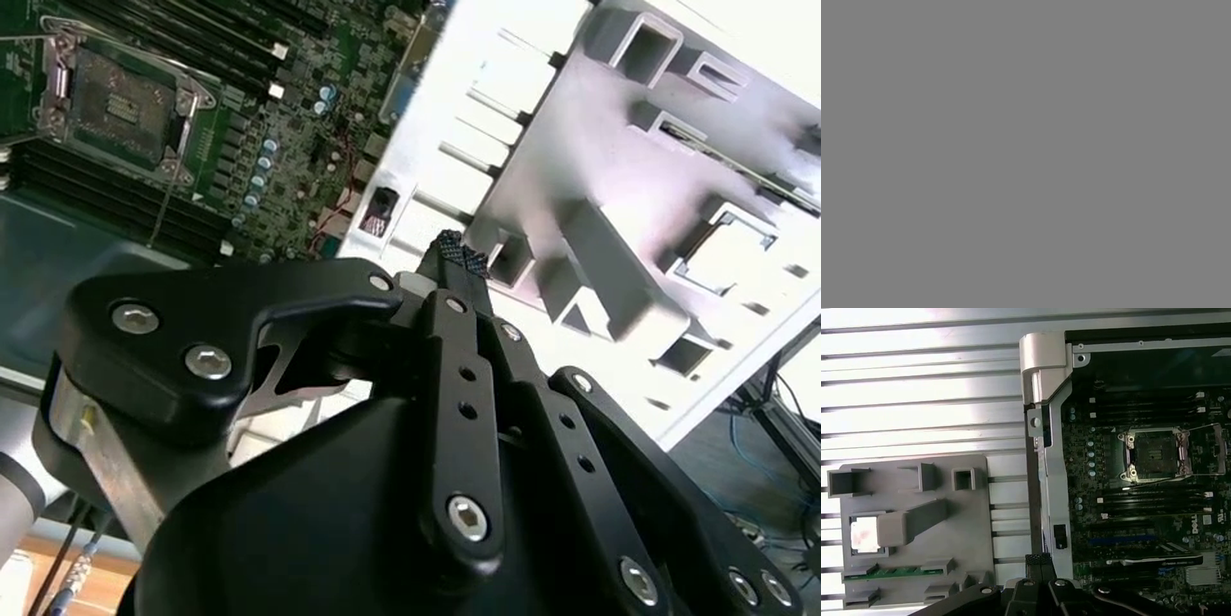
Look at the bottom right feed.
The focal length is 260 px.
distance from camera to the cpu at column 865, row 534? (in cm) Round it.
The camera is 35 cm from the cpu at column 865, row 534.
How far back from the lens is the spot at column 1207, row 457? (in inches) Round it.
Depth: 14 in.
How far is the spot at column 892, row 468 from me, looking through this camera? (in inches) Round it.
15 in or so.
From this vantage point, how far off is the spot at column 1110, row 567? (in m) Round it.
0.35 m.
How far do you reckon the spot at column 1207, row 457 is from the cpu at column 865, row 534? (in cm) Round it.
That's roughly 49 cm.
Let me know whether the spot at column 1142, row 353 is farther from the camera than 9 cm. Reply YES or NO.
YES
